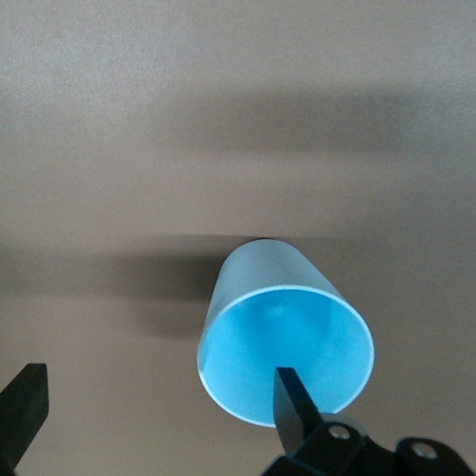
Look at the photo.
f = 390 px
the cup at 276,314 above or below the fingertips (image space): Above.
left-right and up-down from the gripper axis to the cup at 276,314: Right: 7 centimetres, then up: 1 centimetre.
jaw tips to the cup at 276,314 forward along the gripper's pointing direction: 9 centimetres.
